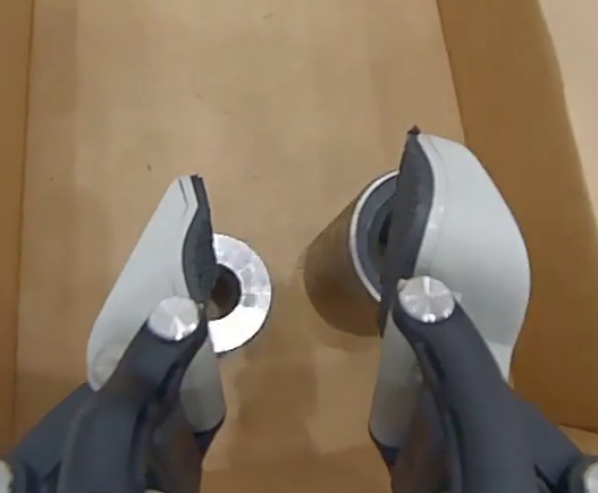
> Depth estimate for the point at column 440, row 313, please.
(A) 24 millimeters
(B) 87 millimeters
(C) 37 millimeters
(D) 57 millimeters
(B)
> In the actual world, the dark metal-capped cylinder @ column 343, row 277 is how far from the point at column 59, row 236?
(A) 446 millimeters
(B) 230 millimeters
(C) 118 millimeters
(C)
> Estimate the camera's range to the point at column 318, row 143.
(A) 250 millimeters
(B) 116 millimeters
(A)
> From where this photo was taken, how far away is the point at column 460, row 237?
(A) 38 millimeters
(B) 61 millimeters
(C) 98 millimeters
(C)
> Is it the case that the point at column 59, row 236 is closer to the camera than the dark metal-capped cylinder @ column 343, row 277?
(A) Yes
(B) No
(B)
> The point at column 258, row 349 is how far from the camera?
(A) 143 millimeters
(B) 362 millimeters
(C) 228 millimeters
(D) 90 millimeters
(C)
> Which is more close to camera, the point at column 481, row 474 or the point at column 487, row 88?
(A) the point at column 487, row 88
(B) the point at column 481, row 474
(B)
